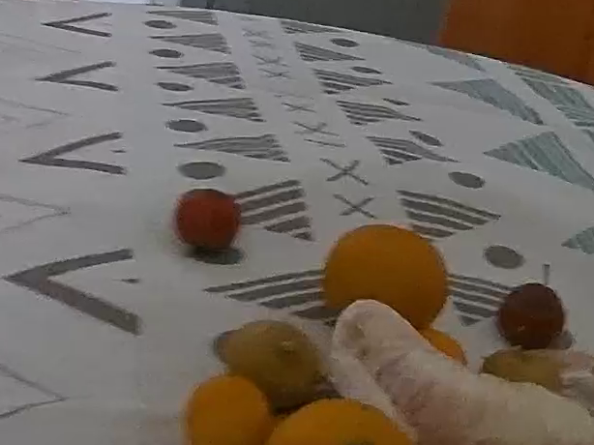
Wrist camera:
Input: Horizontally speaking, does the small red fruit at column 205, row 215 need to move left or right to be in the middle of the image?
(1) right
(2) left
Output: 1
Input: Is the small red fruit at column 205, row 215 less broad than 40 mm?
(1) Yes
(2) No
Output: 1
